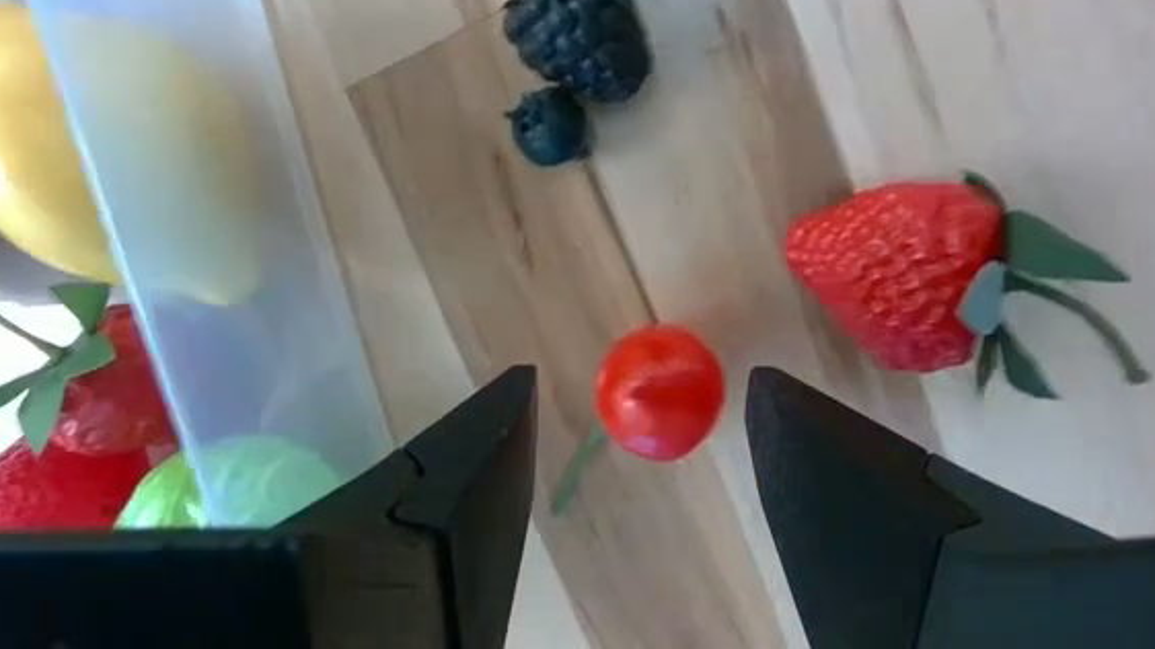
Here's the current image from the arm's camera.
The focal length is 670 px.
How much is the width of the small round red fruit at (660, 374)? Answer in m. 0.023 m
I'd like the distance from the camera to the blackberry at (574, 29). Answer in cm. 10.8 cm
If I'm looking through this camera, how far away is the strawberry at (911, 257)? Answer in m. 0.099 m
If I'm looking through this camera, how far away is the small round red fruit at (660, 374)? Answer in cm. 11.7 cm
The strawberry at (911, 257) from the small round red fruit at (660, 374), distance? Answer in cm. 4.5 cm
